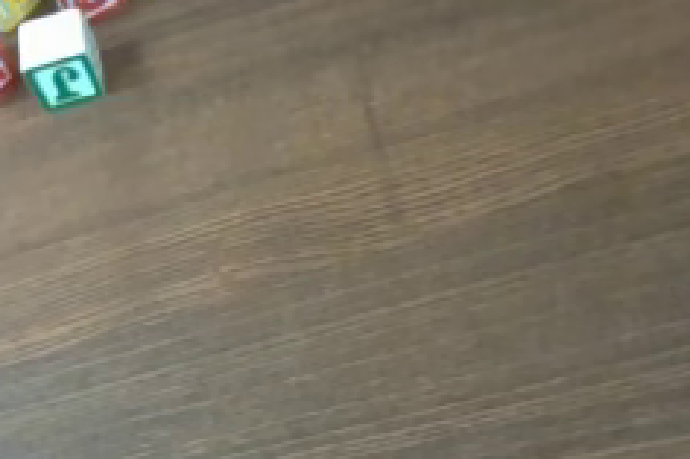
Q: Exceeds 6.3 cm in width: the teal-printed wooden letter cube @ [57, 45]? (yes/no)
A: No.
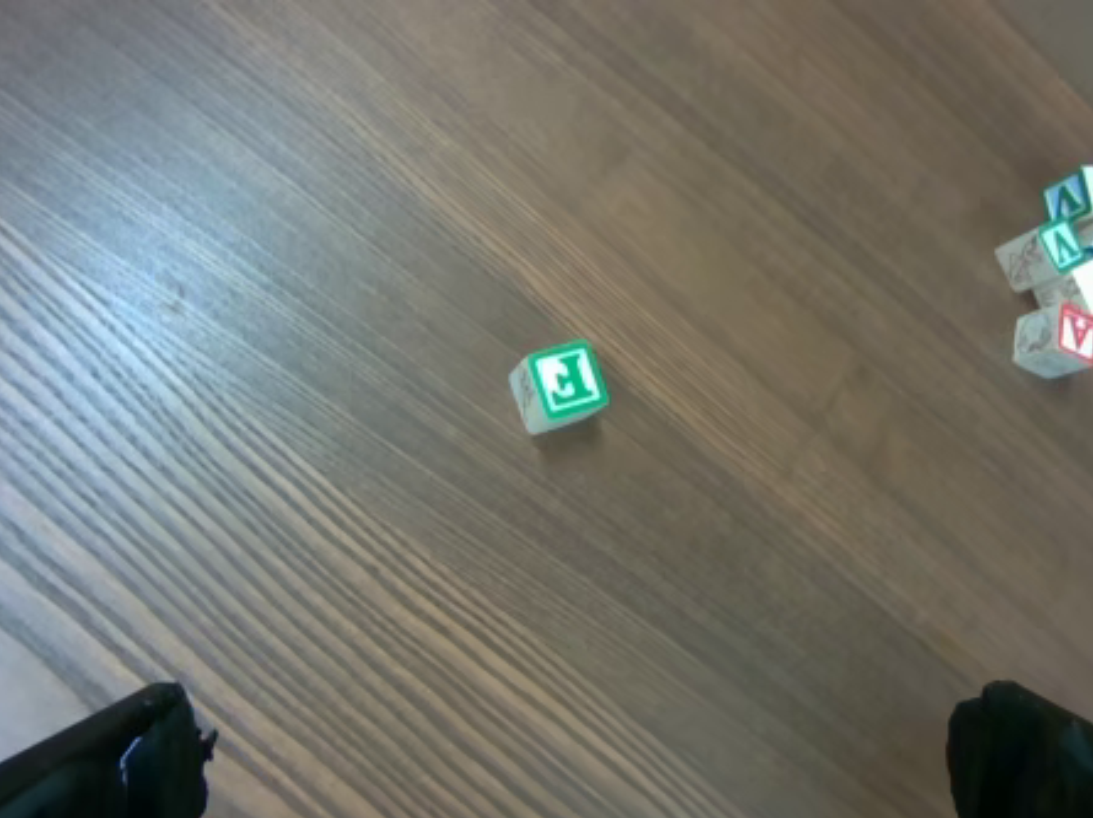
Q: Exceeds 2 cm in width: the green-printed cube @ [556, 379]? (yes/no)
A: Yes.
